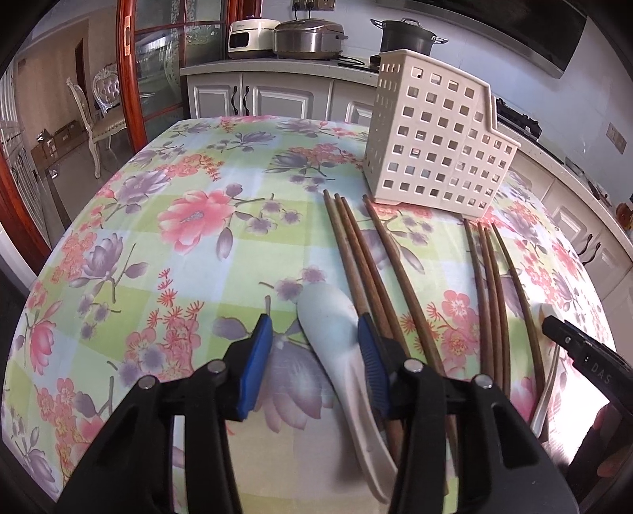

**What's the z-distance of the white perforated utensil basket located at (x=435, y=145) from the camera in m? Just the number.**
0.179

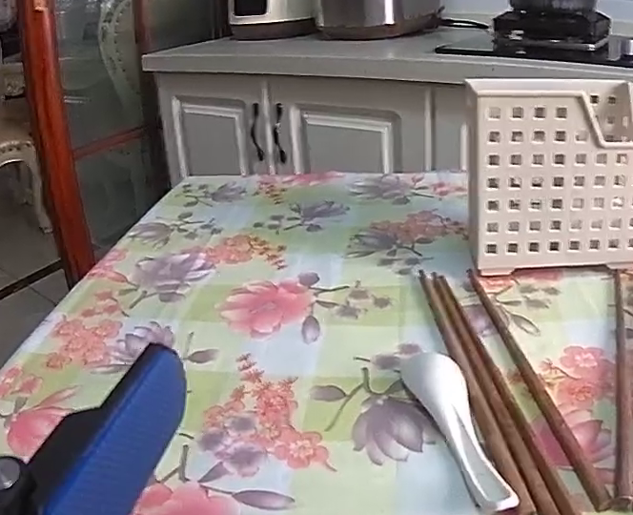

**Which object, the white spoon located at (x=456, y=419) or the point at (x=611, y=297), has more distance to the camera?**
point at (x=611, y=297)

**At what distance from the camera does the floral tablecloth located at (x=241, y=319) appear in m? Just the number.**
0.444

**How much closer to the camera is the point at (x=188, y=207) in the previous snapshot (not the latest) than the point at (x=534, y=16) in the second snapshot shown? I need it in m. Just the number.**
0.809

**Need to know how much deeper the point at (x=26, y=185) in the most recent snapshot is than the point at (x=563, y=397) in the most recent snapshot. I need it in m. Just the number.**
2.562

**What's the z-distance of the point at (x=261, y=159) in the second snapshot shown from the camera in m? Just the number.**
1.309

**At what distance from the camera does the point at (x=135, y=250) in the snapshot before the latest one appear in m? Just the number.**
0.170

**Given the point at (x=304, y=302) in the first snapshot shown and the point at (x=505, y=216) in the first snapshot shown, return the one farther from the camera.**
point at (x=505, y=216) in the first snapshot shown

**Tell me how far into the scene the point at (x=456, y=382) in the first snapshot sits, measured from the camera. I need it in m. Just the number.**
0.070

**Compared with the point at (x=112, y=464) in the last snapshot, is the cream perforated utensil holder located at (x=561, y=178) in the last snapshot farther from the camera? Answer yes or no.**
yes

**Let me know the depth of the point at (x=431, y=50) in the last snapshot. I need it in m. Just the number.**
1.051

